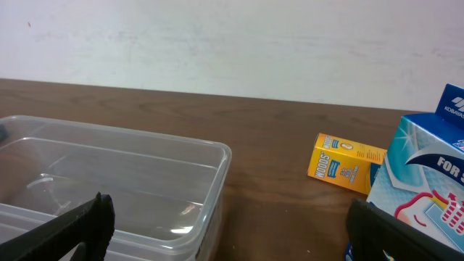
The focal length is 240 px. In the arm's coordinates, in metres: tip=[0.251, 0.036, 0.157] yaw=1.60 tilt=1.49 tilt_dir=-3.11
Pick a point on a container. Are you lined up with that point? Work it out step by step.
Container: pixel (68, 159)
Going straight down, the gripper lands: below the image
Gap right in the image ≈ -0.231 m
Gap up in the image ≈ 0.196 m
Image right, in the arm's axes = (cos(yaw), sin(yaw)) = (cos(1.60), sin(1.60)) = (-0.029, 1.000)
Image up, in the arm's axes = (-sin(yaw), cos(yaw)) = (-1.000, -0.029)
Move = gap right × image right + gap up × image up = -0.231 × (-0.029, 1.000) + 0.196 × (-1.000, -0.029) = (-0.189, -0.237) m
New position = tip + move = (0.251, 0.036) + (-0.189, -0.237) = (0.062, -0.201) m
Distance to move = √((-0.189)² + (-0.237)²) = 0.303 m
Lined up (within 0.02 m)? 0.303 ≥ 0.02, so no
